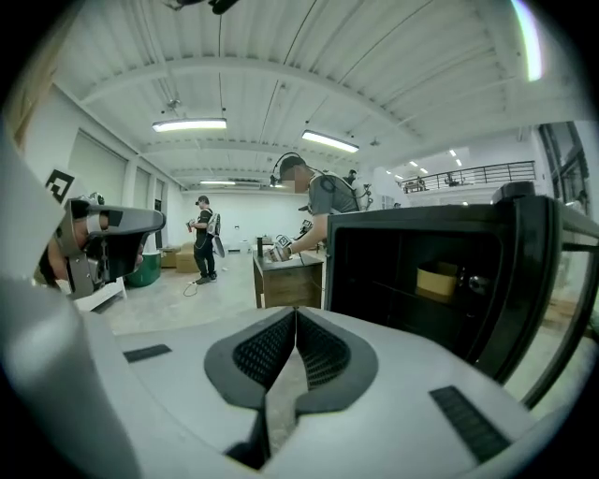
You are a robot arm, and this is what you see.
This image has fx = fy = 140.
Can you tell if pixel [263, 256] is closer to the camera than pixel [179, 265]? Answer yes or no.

Yes.

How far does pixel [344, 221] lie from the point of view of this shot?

0.32 m.

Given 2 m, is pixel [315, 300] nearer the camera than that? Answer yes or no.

Yes.

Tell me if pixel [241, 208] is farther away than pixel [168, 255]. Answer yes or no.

Yes.

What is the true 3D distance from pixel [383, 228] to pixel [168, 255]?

4.53 m.

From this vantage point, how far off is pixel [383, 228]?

0.23 m.

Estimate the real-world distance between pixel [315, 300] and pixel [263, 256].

0.61 m.

